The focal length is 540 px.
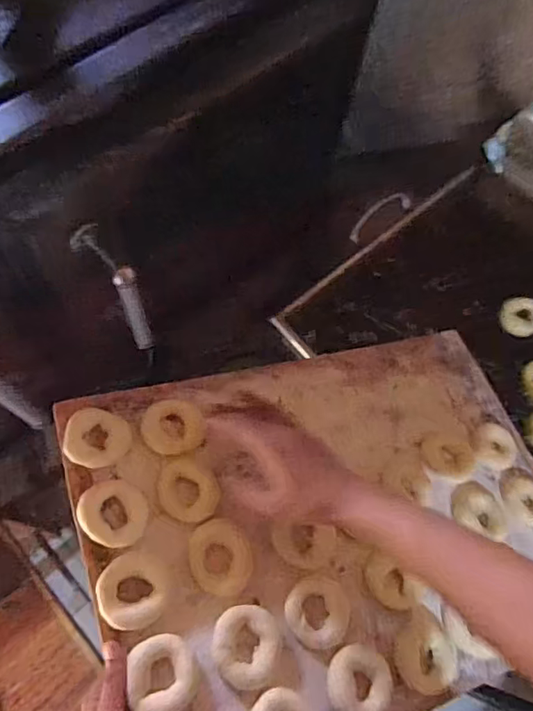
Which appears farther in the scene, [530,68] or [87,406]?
[530,68]

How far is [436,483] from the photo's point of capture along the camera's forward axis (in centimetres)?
69.2

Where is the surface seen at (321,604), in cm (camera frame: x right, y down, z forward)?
(5.8, 26.5, 57.0)

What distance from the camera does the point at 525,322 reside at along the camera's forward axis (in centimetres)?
90.3

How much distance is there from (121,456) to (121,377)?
672mm

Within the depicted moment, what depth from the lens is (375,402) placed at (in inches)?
29.40

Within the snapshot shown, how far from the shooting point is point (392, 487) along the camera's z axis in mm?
664

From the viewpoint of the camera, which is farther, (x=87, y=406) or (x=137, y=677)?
(x=87, y=406)

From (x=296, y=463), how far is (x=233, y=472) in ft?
0.32

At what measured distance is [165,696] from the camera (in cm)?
48.1

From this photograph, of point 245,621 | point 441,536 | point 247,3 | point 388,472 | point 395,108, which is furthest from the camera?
point 395,108

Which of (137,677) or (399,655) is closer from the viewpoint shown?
(137,677)

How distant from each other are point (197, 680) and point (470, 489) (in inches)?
15.93

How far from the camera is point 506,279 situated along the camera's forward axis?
104.6cm

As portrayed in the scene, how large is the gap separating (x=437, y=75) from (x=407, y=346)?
0.53 m

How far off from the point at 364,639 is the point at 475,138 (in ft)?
2.81

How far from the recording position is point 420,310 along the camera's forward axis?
3.791 feet

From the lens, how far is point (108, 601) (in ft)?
1.66

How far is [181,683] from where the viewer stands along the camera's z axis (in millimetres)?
491

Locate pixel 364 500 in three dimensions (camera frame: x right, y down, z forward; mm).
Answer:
(94, 140, 519)

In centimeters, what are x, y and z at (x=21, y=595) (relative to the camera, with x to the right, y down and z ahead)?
(-38.2, 37.4, 82.0)

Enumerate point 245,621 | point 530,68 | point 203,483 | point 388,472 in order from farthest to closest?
point 530,68 → point 388,472 → point 203,483 → point 245,621

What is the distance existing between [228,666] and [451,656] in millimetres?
250
